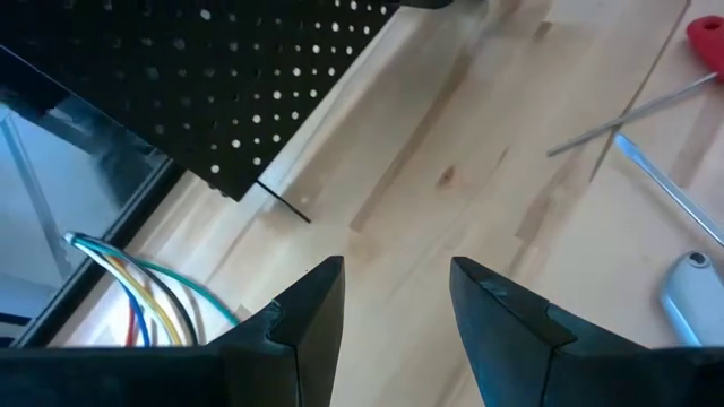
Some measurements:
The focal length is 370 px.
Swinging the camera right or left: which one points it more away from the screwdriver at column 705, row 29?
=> left
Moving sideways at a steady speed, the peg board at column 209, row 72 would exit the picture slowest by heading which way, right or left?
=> right
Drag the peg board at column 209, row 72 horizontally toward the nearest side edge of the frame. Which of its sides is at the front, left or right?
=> left
